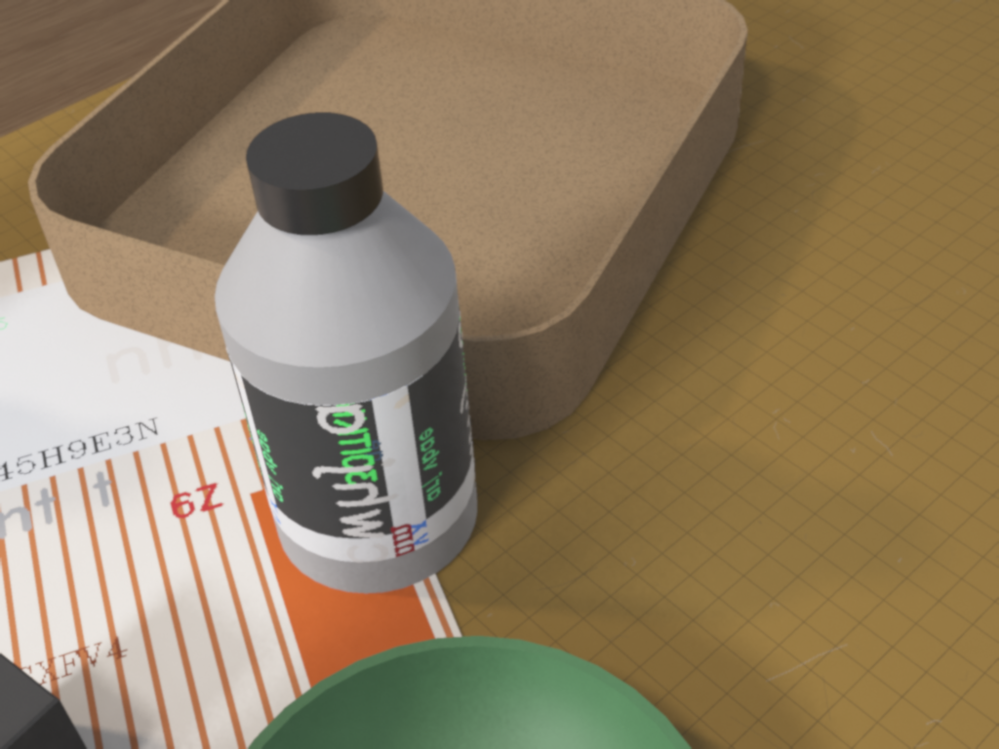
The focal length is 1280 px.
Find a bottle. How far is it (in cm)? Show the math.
Location: (348, 362)
Endpoints: (235, 381), (459, 322)
Size in the image = √((459 − 235)² + (381 − 322)²) = 232 px
Actual size ≈ 5.8 cm
Depth = focal length × actual size ÷ size in the image = 1280 × 5.8 ÷ 232 = 32.0 cm
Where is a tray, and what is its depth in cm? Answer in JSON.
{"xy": [459, 146], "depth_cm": 50.9}
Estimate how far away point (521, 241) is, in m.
0.466
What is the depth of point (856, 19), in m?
0.570
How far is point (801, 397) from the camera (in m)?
0.411
